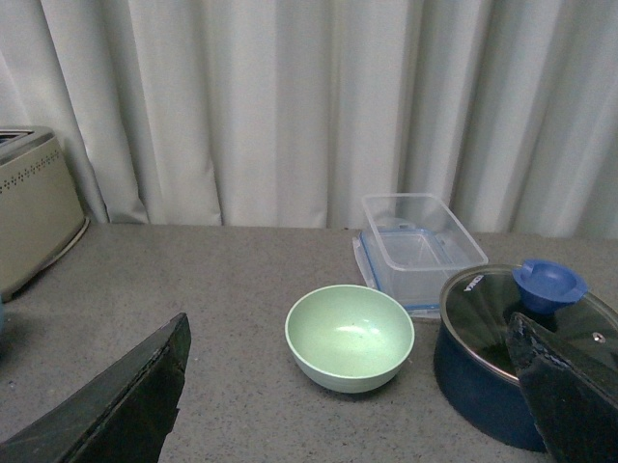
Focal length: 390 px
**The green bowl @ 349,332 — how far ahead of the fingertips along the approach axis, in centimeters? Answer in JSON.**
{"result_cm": 26.2}

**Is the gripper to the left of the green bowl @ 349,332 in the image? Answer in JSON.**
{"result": true}

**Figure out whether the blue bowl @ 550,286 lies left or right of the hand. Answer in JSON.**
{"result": "right"}

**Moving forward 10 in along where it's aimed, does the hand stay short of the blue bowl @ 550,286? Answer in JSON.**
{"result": false}

